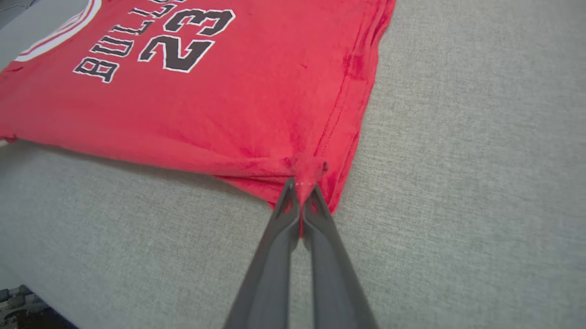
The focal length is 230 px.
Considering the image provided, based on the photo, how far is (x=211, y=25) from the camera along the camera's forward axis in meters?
0.220

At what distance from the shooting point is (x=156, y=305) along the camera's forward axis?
0.451 ft

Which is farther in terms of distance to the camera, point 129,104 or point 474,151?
point 129,104

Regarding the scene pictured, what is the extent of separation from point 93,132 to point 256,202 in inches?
5.99

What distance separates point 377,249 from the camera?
0.125 m

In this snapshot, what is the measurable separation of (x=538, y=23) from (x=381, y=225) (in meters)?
0.232

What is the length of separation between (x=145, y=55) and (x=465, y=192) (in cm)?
28.7

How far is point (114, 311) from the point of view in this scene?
0.141 metres

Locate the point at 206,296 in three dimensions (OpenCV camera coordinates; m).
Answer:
(-0.051, 0.080, 0.134)

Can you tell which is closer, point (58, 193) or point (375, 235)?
point (375, 235)

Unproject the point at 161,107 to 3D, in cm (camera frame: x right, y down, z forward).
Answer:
(-10.4, -4.5, 18.0)

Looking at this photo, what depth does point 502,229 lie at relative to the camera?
0.118 metres

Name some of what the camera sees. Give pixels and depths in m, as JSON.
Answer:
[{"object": "garment", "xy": [257, 100], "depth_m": 0.169}]

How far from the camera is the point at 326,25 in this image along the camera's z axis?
193 millimetres

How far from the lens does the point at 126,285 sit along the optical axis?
145 mm

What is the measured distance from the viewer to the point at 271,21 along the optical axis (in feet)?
0.679

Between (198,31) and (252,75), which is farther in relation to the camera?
(198,31)

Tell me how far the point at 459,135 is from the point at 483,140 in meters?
0.014
